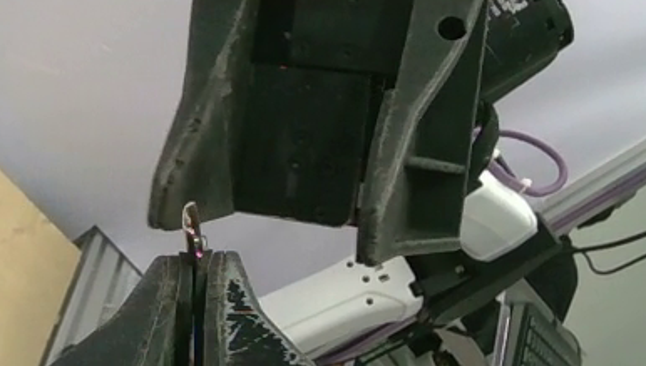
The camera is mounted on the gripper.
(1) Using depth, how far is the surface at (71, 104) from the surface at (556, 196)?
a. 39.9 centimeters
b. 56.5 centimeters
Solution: b. 56.5 centimeters
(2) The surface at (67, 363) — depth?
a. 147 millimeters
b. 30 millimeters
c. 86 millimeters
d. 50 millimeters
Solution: c. 86 millimeters
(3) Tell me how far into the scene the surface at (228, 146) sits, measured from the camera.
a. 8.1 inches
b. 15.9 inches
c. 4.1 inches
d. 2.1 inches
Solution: a. 8.1 inches
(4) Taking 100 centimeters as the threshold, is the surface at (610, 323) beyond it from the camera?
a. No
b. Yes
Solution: b. Yes
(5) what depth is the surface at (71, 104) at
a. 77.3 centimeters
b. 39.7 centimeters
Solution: a. 77.3 centimeters
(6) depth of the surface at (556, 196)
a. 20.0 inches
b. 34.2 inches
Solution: b. 34.2 inches
